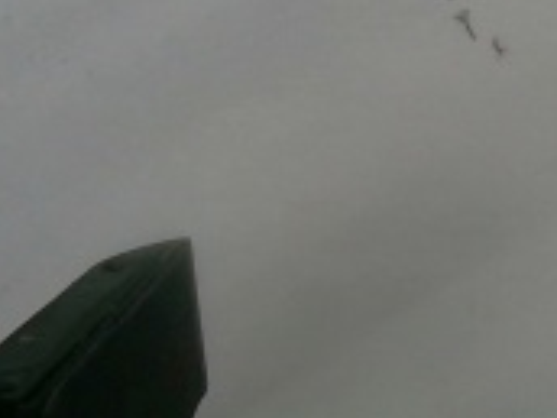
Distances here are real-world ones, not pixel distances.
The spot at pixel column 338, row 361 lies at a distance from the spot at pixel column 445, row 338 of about 1.1 in.
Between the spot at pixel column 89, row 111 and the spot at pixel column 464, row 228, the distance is 3.7 in.
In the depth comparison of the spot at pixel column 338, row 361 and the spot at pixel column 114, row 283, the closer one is the spot at pixel column 114, row 283.
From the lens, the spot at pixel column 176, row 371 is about 3.7 in away.
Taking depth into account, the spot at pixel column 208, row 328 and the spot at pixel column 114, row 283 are 3.7 in apart.
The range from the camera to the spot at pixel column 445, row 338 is 6.9 in.
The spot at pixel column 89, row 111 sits 7.1 in from the camera.
